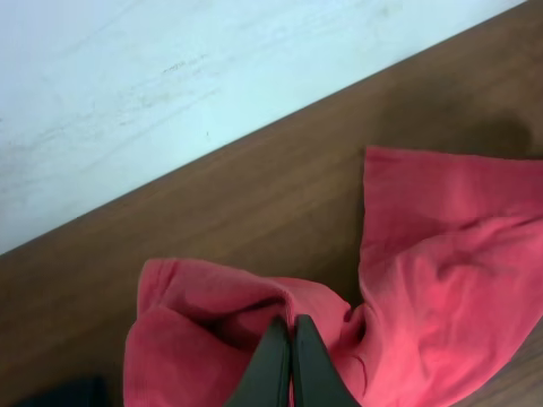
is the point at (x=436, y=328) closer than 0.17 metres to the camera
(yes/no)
No.
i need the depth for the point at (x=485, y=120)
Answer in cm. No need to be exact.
47 centimetres.
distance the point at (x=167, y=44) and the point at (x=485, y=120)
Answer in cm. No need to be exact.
Around 40 centimetres, point to point.
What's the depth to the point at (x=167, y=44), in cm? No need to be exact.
About 37 centimetres.
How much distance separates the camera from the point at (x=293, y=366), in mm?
The point at (x=293, y=366) sits about 72 millimetres away.
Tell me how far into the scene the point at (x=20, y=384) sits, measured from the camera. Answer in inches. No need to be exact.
Around 16 inches.
